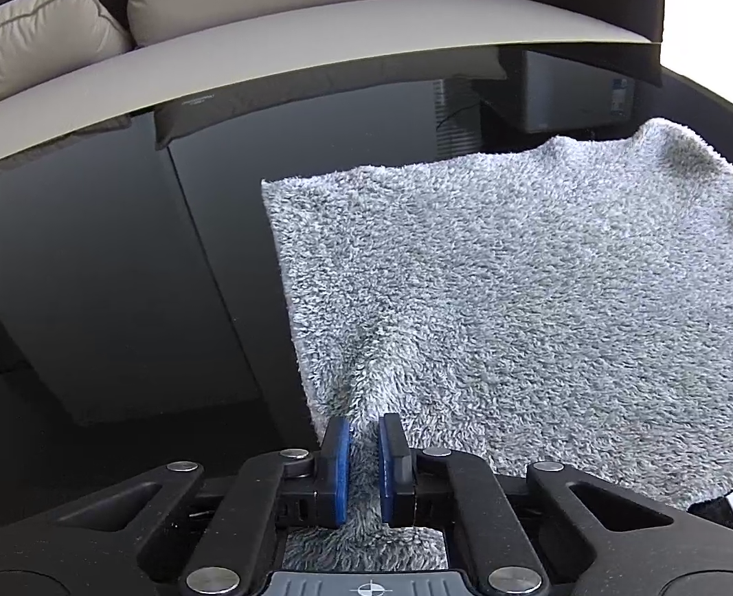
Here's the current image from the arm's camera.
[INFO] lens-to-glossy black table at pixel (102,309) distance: 25.0 cm
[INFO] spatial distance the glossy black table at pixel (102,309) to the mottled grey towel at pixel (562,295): 22.8 cm
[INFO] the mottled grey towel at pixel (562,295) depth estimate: 20.0 cm
